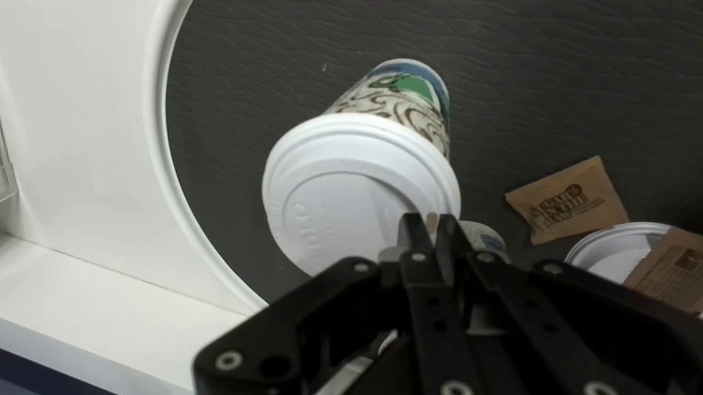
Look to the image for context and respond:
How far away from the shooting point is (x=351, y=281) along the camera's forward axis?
0.113 m

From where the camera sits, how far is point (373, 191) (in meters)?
0.165

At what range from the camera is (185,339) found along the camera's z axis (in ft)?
1.485

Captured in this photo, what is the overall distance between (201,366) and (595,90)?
0.244 metres

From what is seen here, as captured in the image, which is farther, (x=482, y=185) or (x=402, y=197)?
(x=482, y=185)

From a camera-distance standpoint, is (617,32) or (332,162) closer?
(332,162)

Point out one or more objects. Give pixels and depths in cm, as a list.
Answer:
- brown packet [673, 269]: 24.6 cm
- coffee cup [409, 104]: 18.3 cm
- white lid [351, 189]: 16.6 cm

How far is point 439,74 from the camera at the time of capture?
251 millimetres

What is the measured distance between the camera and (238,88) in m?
0.302

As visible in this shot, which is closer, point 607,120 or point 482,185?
point 607,120

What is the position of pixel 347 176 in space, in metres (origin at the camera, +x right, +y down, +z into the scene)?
(-0.003, -0.010, 0.163)

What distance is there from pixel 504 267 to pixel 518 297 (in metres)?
0.024

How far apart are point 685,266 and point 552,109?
124 millimetres

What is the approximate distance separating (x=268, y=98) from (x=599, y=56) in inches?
8.34

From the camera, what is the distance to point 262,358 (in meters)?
0.085

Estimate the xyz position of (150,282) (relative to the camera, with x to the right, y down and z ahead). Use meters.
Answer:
(-0.253, 0.104, 0.501)

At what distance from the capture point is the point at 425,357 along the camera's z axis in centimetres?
7.7

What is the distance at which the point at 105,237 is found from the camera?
47.5 cm
